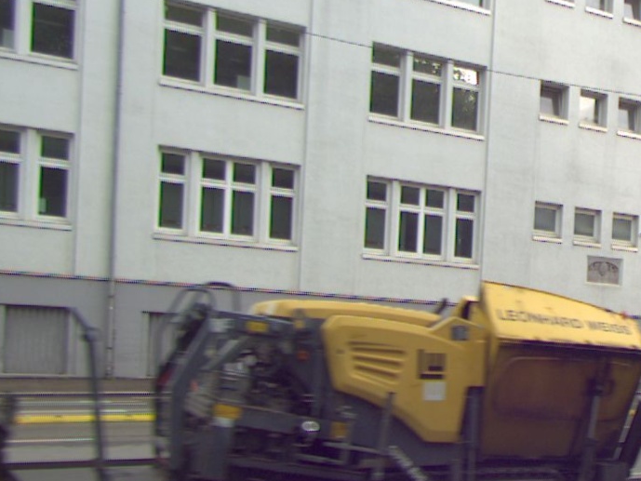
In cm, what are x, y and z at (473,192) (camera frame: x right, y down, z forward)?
(474, -151, 2883)

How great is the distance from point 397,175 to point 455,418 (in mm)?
20829

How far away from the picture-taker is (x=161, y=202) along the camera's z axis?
2764 centimetres

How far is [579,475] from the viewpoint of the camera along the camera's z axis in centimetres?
787

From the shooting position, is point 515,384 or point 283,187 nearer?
point 515,384

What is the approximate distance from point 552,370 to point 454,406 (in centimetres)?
92

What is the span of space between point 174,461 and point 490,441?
2.61 m

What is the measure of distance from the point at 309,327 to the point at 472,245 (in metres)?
22.0

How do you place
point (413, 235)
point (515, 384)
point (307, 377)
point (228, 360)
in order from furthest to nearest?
point (413, 235) > point (228, 360) > point (515, 384) > point (307, 377)

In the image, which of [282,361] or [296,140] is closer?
[282,361]

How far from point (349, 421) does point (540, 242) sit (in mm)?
23060

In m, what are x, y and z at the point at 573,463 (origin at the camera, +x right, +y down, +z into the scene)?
(2.23, 1.91, 7.86)

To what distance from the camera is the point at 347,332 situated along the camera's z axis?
722 centimetres

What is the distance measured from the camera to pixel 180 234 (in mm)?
25935

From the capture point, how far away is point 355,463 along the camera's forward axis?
24.8 feet

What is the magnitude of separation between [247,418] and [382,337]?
120 centimetres

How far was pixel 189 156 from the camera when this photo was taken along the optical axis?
26251 millimetres

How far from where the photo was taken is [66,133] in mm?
25490

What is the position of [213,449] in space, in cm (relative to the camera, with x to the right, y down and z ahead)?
(-76, 145, 684)

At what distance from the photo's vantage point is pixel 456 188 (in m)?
29.7

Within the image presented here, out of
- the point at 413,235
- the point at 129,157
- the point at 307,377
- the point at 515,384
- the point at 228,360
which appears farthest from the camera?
the point at 413,235

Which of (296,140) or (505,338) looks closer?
(505,338)

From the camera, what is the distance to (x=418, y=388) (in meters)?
7.36
